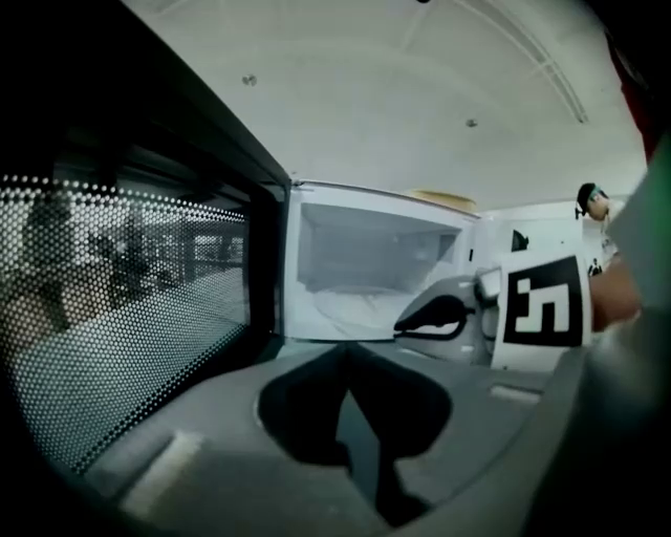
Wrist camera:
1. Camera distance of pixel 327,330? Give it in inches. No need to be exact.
9
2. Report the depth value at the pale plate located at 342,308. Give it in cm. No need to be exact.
30
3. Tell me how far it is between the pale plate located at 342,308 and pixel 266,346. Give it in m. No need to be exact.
0.16
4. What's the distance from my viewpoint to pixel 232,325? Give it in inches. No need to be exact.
5
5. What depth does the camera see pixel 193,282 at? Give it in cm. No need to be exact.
8
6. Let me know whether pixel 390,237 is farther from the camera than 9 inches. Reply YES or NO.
YES.
